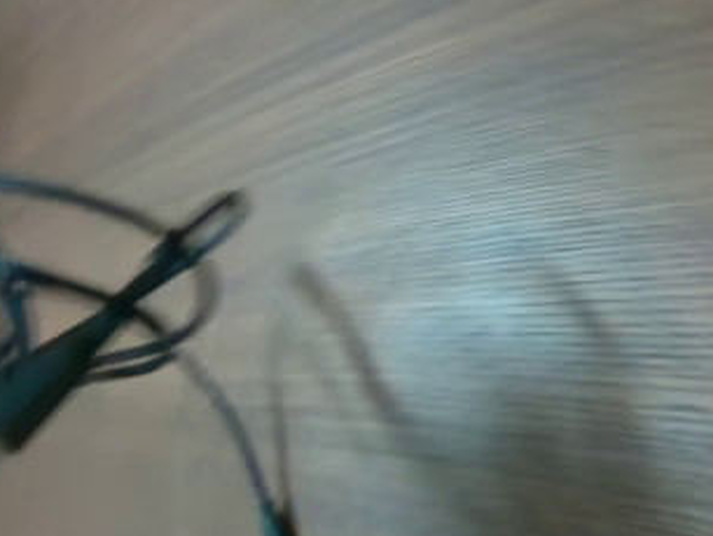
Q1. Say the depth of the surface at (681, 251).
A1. 197 mm

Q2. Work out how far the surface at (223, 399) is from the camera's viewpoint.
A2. 353 mm

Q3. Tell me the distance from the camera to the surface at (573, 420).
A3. 211 mm

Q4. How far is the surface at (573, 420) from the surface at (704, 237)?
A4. 63 mm

